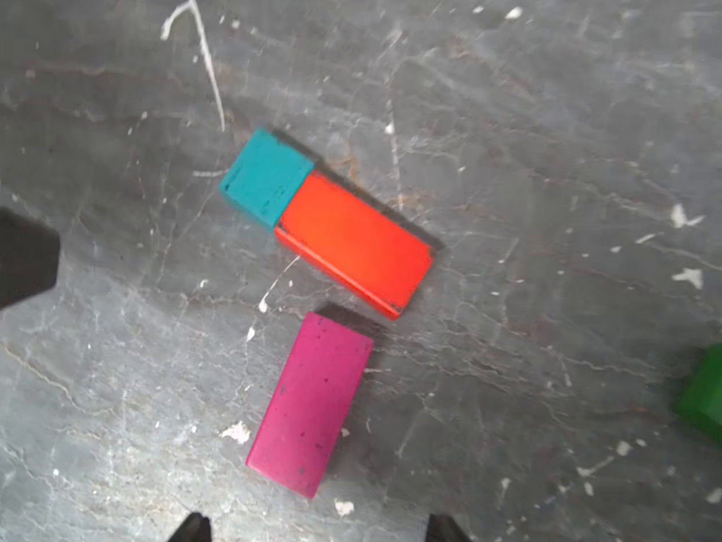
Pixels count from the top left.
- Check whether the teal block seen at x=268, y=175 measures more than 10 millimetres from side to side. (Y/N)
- Y.
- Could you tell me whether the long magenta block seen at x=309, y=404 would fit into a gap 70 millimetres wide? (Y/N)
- Y.
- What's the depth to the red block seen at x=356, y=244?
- Approx. 153 millimetres.
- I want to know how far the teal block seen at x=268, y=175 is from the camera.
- Approx. 159 millimetres.
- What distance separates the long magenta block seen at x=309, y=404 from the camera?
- Approx. 147 millimetres.
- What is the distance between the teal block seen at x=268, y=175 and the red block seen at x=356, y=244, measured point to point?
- Approx. 46 millimetres.
